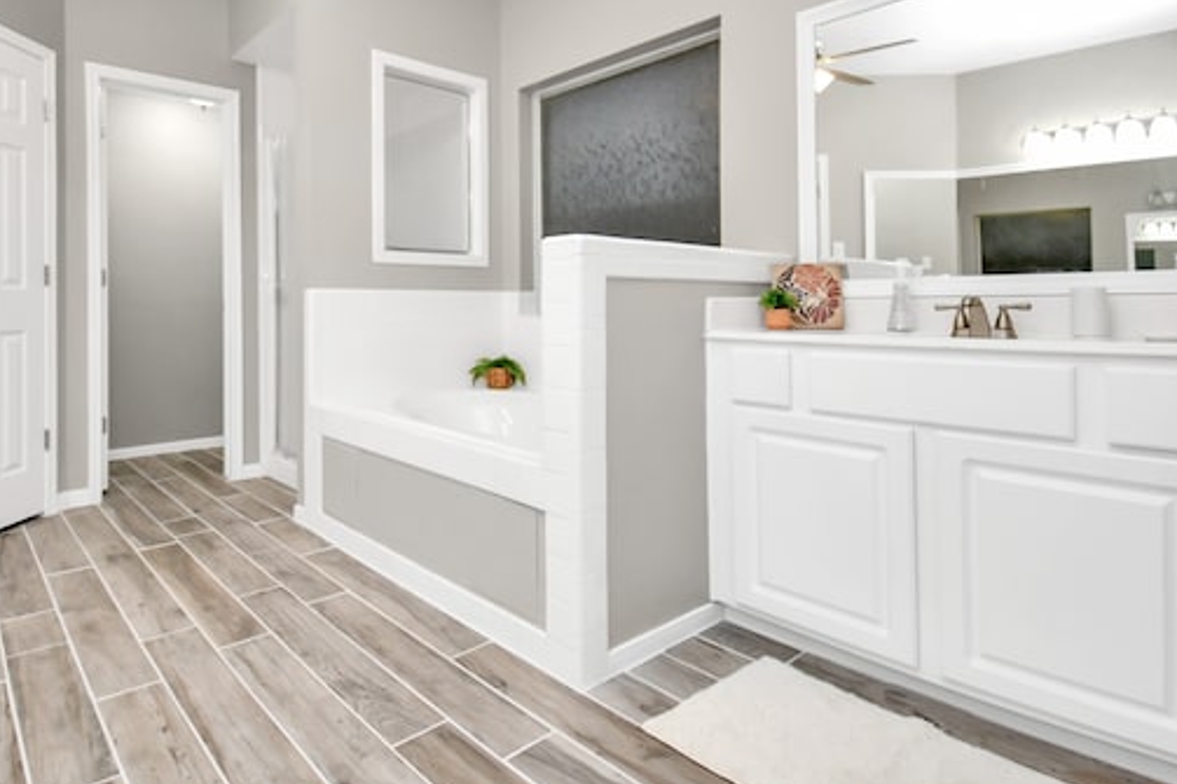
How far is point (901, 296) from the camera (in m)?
2.025
